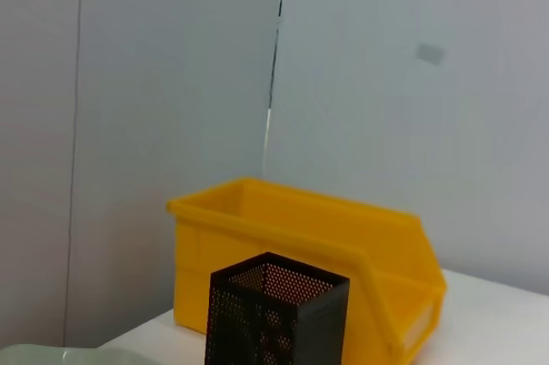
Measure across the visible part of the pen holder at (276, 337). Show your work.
Actual size ≈ 9.4 cm
Edges: (207, 330), (342, 340)
Apparent size = √((342 − 207)² + (340 − 330)²) = 135 px
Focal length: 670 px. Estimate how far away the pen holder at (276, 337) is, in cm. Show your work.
Depth = focal length × actual size / apparent size = 670 × 9.4 / 135 = 46.7 cm
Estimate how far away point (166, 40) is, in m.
0.670
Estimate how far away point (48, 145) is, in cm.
55.1
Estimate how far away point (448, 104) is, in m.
0.821
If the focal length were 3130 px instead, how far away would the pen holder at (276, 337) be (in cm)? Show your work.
Depth = focal length × actual size / apparent size = 3130 × 9.4 / 135 = 217.9 cm
